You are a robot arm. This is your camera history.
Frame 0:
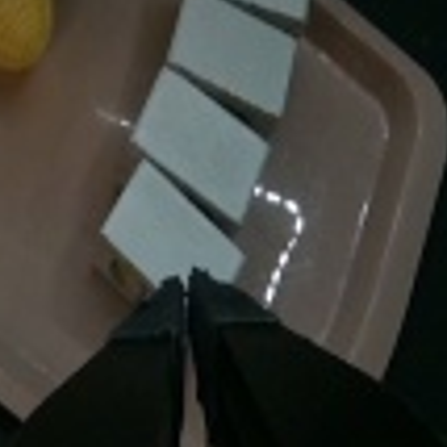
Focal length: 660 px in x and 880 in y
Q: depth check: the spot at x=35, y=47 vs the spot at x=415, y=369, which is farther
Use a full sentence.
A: Comparing the spot at x=35, y=47 with the spot at x=415, y=369, the object at greater depth is the spot at x=415, y=369.
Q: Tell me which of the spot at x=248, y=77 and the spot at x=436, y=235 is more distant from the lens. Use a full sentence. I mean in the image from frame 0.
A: Between the spot at x=436, y=235 and the spot at x=248, y=77, the one that lies farther from the camera is the spot at x=436, y=235.
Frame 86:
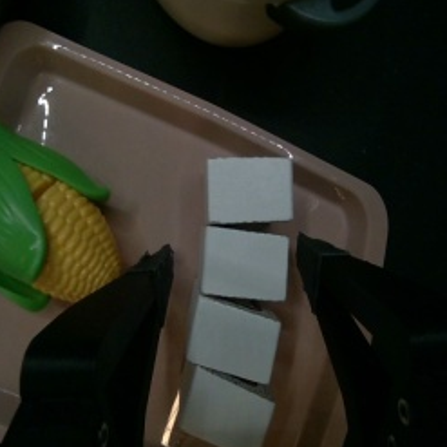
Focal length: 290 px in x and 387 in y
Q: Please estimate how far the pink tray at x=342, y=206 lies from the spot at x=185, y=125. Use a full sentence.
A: Measured in 3D, the distance from the pink tray at x=342, y=206 to the spot at x=185, y=125 is 9.8cm.
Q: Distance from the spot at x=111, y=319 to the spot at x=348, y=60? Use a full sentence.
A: The direct distance between the spot at x=348, y=60 and the spot at x=111, y=319 works out to 16.9cm.
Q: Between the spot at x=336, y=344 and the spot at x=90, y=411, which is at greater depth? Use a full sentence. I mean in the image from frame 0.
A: Seen from the camera, of the spot at x=336, y=344 and the spot at x=90, y=411 the further one is the spot at x=336, y=344.
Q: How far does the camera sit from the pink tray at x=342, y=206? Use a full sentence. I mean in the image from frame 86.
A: The distance between the lens and the pink tray at x=342, y=206 is 16.7cm.
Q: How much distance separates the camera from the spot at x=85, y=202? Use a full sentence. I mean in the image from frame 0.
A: Seen from the camera, the spot at x=85, y=202 lies at a depth of 22.7cm.
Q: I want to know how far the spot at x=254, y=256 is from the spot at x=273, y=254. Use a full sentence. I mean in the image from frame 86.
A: The real-world distance between the spot at x=254, y=256 and the spot at x=273, y=254 is approximately 0.9cm.
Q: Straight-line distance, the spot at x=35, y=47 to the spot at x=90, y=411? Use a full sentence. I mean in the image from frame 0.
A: The spot at x=90, y=411 lies at a distance from the spot at x=35, y=47 of about 14.1cm.
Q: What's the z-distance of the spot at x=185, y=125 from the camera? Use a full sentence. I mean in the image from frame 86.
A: From where the picture was taken, the spot at x=185, y=125 is about 15.9cm away.
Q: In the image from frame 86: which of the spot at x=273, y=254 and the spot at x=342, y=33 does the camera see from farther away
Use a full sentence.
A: Looking at the spot at x=273, y=254 and the spot at x=342, y=33, the one further back is the spot at x=342, y=33.
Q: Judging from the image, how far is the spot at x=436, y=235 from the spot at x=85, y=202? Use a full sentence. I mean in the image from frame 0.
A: The distance of the spot at x=436, y=235 from the spot at x=85, y=202 is about 12.9cm.
